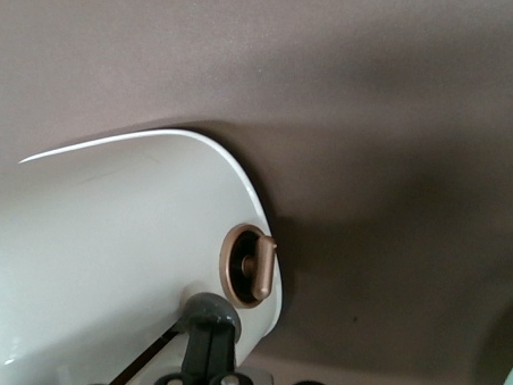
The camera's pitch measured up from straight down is 36 deg.
